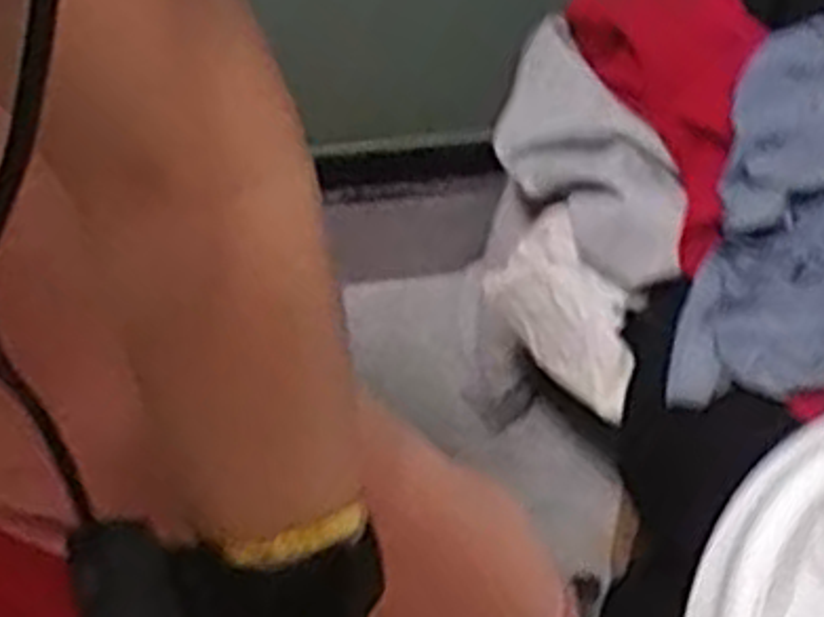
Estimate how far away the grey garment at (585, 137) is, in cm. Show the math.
Opposite edges: (551, 15), (640, 291)
Actual span ≈ 18.7 cm
Apparent span = √((640 - 551)² + (291 - 15)²) = 290 px
Focal length ≈ 1260 px
Distance = focal length × actual span / apparent span = 1260 × 18.7 / 290 = 81.2 cm
